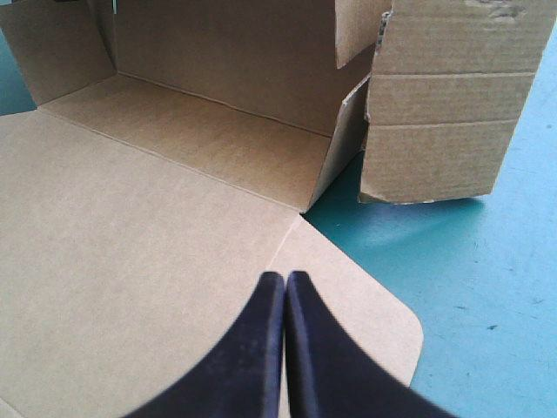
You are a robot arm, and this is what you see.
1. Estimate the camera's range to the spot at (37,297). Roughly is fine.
29 cm
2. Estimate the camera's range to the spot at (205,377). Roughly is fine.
7 cm
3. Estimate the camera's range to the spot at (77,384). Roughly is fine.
25 cm
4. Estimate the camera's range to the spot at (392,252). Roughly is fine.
29 cm
